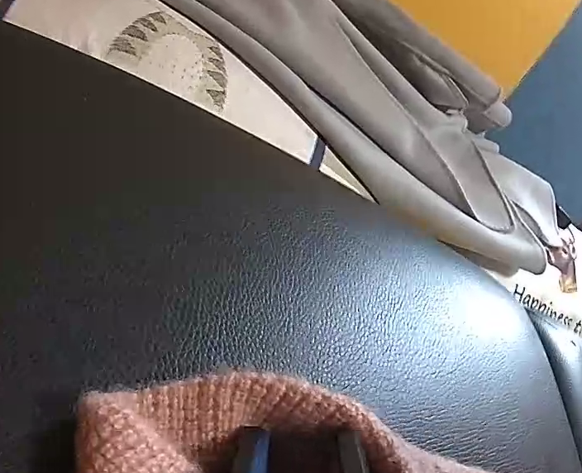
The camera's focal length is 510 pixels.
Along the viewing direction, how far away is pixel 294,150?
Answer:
Estimated at 0.466 meters.
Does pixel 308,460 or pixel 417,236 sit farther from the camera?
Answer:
It would be pixel 417,236.
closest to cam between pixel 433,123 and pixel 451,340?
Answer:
Pixel 451,340, it seems.
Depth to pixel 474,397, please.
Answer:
It's roughly 0.211 meters from the lens.
